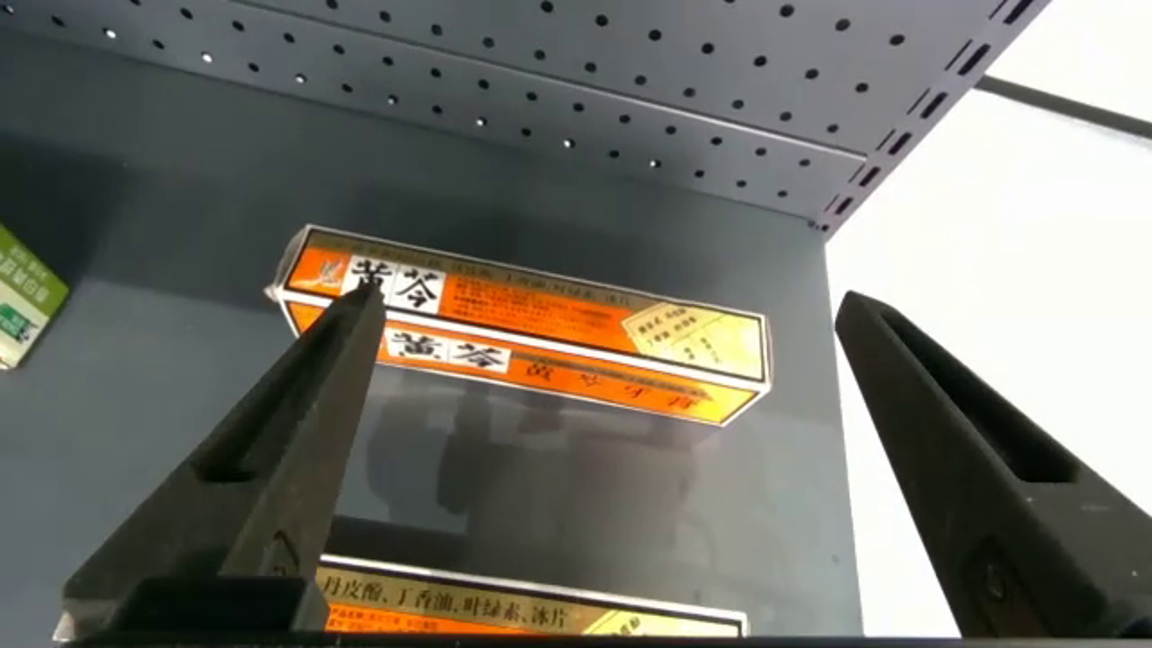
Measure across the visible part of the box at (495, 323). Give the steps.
Actual span ≈ 19.4 cm
Edges: (275, 280), (771, 378)
Span in pixels = √((771 − 275)² + (378 − 280)²) = 506 px
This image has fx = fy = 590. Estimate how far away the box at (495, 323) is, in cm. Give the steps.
Depth = focal length × actual span ÷ span in pixels = 590 × 19.4 ÷ 506 = 22.6 cm
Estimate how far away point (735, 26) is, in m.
0.259
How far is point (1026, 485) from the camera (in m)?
0.075
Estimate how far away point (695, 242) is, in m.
0.325
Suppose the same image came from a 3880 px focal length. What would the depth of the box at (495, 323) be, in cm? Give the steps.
Depth = focal length × actual span ÷ span in pixels = 3880 × 19.4 ÷ 506 = 148.8 cm
